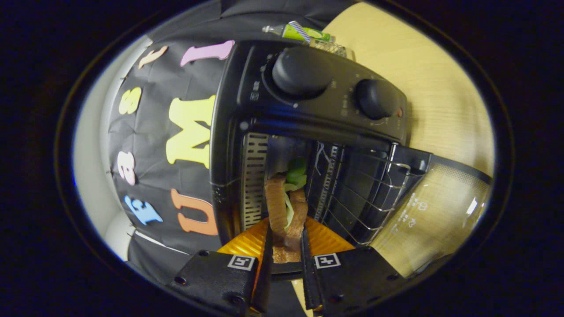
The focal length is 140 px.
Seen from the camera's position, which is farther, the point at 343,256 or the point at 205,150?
the point at 205,150

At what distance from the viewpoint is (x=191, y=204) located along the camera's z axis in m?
0.598

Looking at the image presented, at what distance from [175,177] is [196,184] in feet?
0.478

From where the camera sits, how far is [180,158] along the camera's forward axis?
1.822 ft

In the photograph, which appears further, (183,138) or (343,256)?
(183,138)

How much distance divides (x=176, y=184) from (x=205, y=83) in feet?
1.914

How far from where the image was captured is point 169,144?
0.538 meters

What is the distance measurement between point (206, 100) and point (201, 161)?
0.313 m

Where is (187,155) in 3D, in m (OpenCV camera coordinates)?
(-0.453, -0.046, 0.553)

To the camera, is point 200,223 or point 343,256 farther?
point 200,223

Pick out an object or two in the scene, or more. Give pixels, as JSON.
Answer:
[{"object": "small wire basket", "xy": [330, 46]}, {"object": "green tube", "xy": [304, 33]}, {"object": "wire rack", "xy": [370, 193]}, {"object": "black toaster oven", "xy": [308, 110]}, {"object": "light wooden table", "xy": [440, 88]}]

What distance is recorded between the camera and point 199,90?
1.606ft

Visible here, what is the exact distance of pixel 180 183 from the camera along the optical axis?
0.578 metres

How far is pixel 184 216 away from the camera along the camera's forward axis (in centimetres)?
61.0

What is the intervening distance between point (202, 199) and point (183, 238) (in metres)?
0.446

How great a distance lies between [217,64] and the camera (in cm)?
45.4

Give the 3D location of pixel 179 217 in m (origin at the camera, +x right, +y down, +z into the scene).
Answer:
(-0.612, 0.354, 0.612)

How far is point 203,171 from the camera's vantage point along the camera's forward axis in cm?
56.9
